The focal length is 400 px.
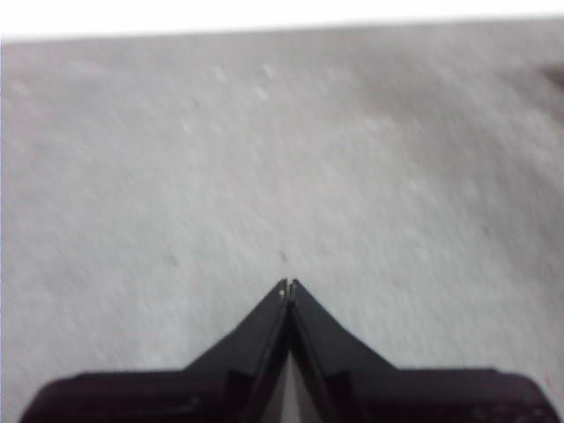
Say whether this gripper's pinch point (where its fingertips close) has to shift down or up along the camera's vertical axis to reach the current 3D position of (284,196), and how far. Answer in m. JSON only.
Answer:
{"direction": "up", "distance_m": 0.040}

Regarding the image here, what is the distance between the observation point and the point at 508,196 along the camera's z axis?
316mm

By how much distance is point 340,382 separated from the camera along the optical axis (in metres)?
0.063

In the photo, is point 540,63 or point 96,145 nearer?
point 96,145

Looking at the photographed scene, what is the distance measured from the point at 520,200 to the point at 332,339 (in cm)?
28.3

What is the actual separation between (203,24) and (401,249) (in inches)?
21.35

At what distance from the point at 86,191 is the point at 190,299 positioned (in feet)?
0.486

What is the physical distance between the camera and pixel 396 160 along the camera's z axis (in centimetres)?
35.6

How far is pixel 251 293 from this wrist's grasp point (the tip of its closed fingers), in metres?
0.116

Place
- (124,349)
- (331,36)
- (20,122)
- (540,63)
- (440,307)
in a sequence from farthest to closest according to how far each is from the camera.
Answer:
(331,36)
(540,63)
(20,122)
(440,307)
(124,349)

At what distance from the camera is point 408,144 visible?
37.7 cm

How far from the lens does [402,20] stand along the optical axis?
682mm

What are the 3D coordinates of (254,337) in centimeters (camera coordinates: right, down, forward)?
(-0.8, 2.9, 9.1)

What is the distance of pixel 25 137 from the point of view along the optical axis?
390mm

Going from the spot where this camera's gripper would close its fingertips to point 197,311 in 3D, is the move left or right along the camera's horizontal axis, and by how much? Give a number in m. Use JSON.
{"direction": "left", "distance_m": 0.053}

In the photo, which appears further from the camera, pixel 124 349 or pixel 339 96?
pixel 339 96

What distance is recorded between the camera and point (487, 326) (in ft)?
0.741

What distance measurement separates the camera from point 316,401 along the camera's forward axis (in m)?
0.082

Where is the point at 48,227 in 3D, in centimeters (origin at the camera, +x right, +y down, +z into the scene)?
(-17.3, 1.1, 29.0)

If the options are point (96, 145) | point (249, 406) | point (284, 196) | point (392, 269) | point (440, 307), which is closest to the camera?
point (249, 406)

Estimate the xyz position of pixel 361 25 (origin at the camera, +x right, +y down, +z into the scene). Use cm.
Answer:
(12.1, -30.7, 66.3)

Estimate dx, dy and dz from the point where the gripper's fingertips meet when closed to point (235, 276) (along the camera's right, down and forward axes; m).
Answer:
(-0.034, 0.014, 0.122)

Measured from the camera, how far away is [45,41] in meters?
0.609

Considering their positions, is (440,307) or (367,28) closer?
(440,307)

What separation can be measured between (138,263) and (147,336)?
0.057m

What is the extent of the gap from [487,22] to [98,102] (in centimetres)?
62.3

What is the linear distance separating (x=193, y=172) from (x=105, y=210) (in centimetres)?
7.7
